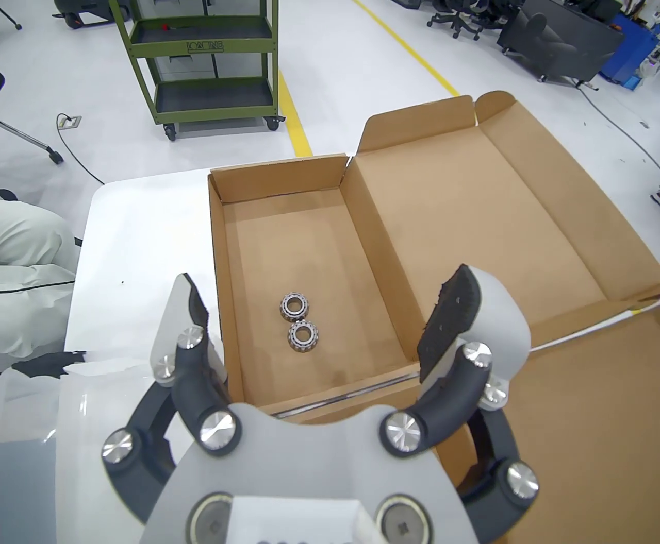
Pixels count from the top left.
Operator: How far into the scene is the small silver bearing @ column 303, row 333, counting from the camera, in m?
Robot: around 0.308m
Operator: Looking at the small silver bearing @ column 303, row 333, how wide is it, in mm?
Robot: around 36mm
